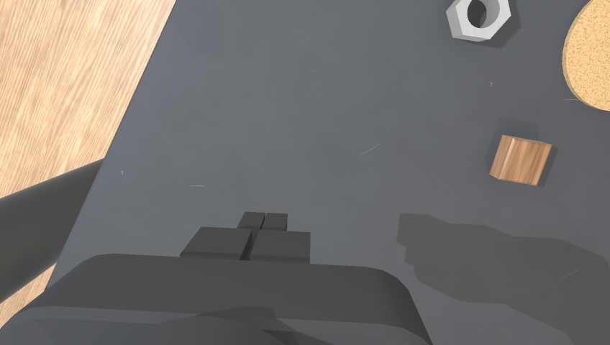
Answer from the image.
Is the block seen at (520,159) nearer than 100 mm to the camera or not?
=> No
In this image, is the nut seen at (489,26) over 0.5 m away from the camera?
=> No
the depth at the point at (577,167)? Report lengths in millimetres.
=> 265 mm
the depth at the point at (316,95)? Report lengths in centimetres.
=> 25.4 cm
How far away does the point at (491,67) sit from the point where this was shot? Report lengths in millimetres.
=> 246 mm
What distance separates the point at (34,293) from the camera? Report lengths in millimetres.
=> 1070 mm
